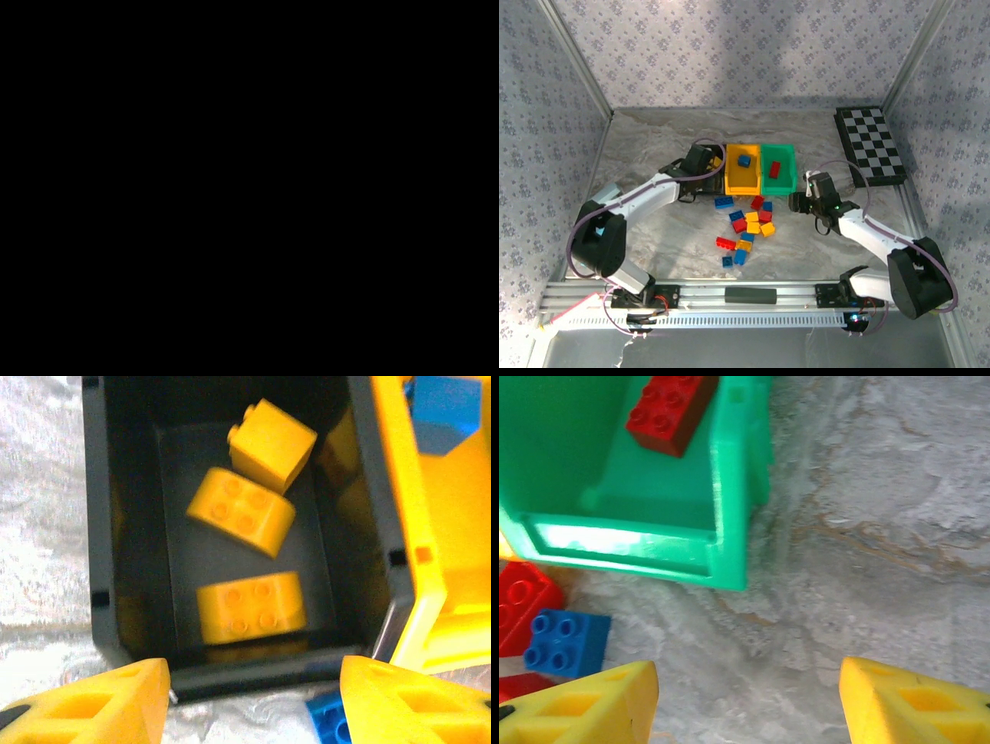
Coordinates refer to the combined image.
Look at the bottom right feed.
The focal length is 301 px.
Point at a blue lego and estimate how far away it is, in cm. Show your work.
Pixel: (567, 639)
Edges: (560, 677), (571, 612)
Apparent size = √((571 - 560)² + (677 - 612)²) = 66 px
Actual size ≈ 3.2 cm
Depth = focal length × actual size / apparent size = 301 × 3.2 / 66 = 14.6 cm
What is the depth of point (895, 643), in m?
0.140
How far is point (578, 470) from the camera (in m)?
0.172
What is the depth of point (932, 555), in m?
0.146
